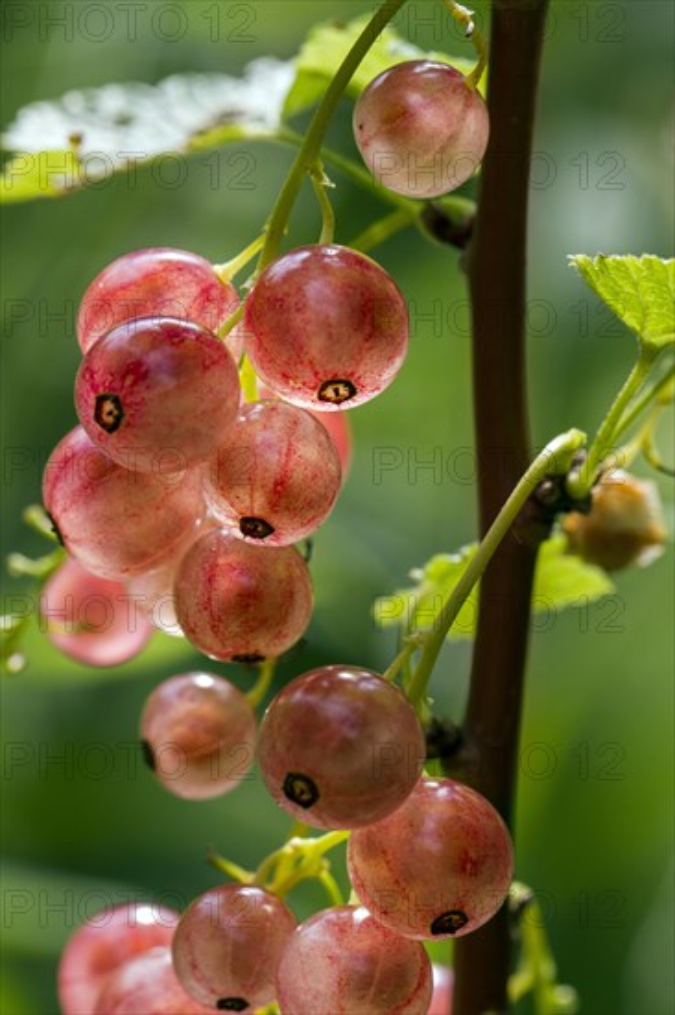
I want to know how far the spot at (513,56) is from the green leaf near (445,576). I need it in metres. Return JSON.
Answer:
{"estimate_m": 0.039}
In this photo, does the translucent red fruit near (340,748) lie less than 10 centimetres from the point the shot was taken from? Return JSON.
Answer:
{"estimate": false}
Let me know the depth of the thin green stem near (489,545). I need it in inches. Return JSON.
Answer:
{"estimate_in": 5.8}
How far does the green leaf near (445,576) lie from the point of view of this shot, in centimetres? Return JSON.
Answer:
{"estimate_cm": 18.3}
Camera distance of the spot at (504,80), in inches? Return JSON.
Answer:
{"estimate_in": 6.5}
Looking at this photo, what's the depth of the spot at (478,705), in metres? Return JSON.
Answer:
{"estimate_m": 0.170}
